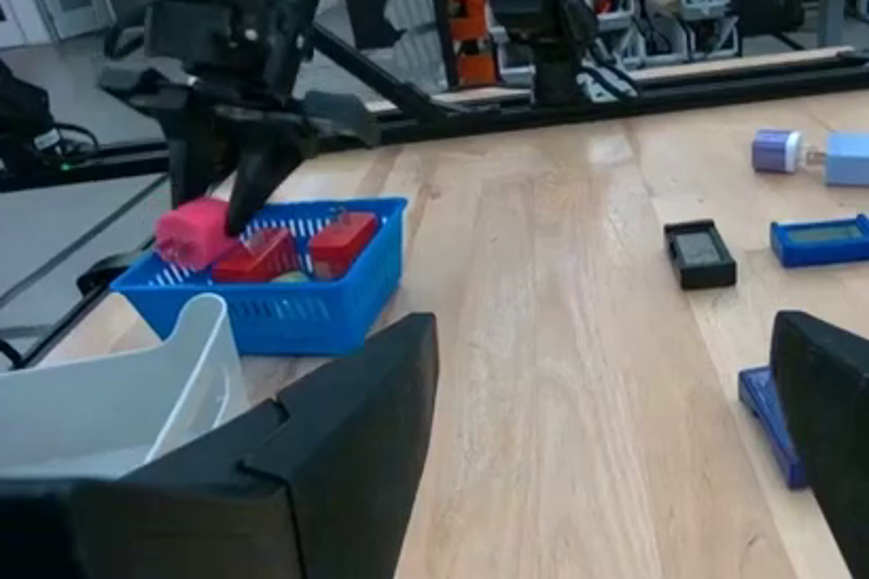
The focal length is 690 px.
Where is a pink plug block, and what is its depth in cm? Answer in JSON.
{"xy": [191, 242], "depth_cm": 41.2}
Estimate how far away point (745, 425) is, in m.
0.314
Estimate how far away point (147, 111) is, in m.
0.436
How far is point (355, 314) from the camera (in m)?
0.390
